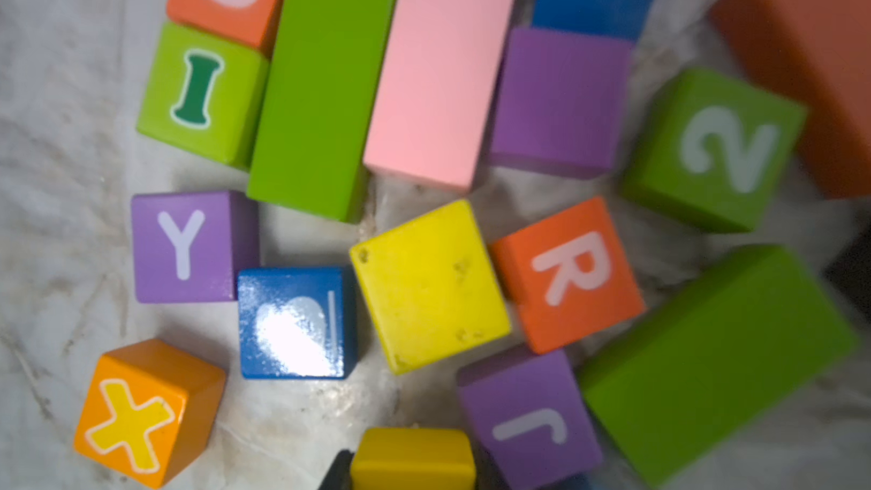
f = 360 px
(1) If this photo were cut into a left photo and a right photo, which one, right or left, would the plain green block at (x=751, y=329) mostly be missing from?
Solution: left
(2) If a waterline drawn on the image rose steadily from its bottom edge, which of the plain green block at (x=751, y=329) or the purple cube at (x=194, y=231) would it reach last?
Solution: the purple cube
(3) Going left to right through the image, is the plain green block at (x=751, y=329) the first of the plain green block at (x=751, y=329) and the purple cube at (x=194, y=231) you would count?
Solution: no
